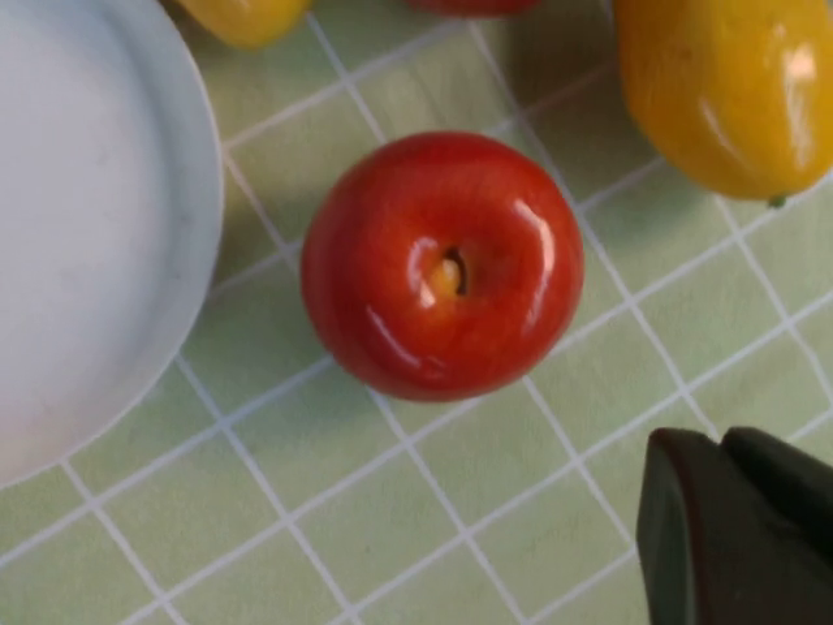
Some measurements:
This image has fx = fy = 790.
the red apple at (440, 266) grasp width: 8 cm
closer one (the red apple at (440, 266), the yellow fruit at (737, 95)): The red apple
